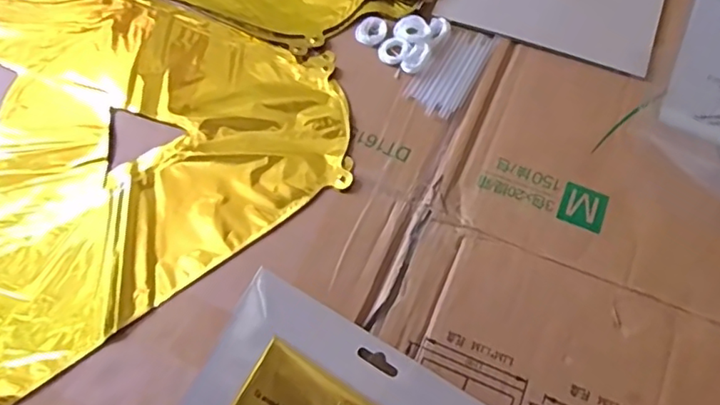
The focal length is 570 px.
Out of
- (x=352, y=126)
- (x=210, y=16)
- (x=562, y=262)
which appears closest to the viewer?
(x=562, y=262)

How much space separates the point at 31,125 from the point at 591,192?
466 millimetres

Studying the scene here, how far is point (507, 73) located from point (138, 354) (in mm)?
360

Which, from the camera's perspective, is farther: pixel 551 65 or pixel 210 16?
pixel 210 16

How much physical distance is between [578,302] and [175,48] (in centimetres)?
40.0

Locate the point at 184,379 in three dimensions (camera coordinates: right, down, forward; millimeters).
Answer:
(-118, 120, 414)

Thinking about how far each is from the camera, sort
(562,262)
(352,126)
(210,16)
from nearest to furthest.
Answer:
(562,262)
(352,126)
(210,16)

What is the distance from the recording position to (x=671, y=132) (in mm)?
443

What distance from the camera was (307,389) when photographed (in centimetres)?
37.3

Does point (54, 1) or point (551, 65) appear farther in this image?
point (54, 1)

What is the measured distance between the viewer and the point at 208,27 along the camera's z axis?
531 millimetres

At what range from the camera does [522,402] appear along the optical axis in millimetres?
385

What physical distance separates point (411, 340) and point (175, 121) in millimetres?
264

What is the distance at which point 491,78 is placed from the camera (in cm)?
47.8

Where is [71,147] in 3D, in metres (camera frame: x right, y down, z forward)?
(-0.236, -0.047, 0.491)

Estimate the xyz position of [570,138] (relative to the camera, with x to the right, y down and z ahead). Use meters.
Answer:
(0.172, -0.052, 0.450)

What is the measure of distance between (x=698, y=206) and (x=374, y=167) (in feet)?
0.822

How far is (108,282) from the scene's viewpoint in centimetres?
44.6

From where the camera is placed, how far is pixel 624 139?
0.445 m

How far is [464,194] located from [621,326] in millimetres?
145

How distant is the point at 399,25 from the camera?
0.500 m

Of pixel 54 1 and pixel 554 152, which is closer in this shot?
pixel 554 152

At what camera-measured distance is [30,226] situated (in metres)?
0.473
